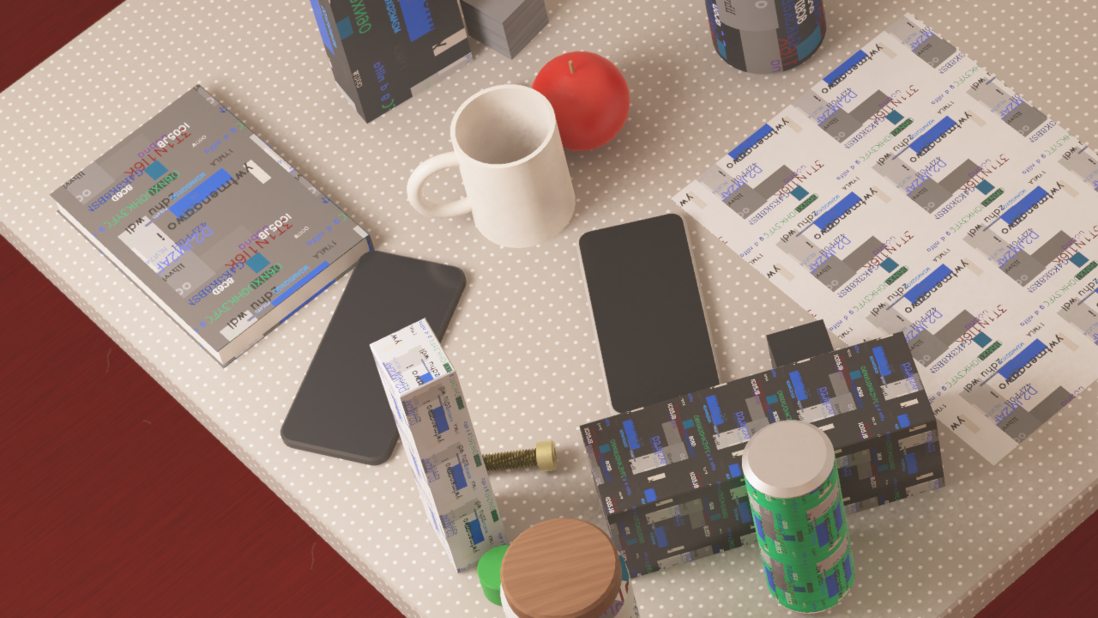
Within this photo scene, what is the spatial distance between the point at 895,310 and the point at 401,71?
1.237 feet

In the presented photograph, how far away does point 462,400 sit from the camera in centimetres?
224.5

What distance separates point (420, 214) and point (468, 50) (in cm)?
12.9

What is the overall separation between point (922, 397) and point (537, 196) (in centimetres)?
30.9

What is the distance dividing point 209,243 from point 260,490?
79.2cm

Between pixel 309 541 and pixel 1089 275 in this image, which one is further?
pixel 309 541

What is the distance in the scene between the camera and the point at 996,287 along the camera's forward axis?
2431mm

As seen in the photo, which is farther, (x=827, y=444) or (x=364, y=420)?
(x=364, y=420)

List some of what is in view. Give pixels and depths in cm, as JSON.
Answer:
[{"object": "can", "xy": [799, 516], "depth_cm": 222.5}, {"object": "mug", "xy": [504, 168], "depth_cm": 244.1}]

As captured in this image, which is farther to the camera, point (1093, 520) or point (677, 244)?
point (1093, 520)

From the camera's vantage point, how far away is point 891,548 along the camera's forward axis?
2332mm

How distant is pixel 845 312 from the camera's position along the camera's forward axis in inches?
95.98

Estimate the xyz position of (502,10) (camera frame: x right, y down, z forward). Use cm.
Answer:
(-3.1, -19.7, 257.7)

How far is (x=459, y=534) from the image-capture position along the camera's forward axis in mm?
2340

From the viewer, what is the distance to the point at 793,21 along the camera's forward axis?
2.52 m

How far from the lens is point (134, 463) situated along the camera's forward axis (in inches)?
131.08

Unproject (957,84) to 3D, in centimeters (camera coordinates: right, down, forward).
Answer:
(26.5, -14.5, 253.0)

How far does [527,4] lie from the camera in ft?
8.48
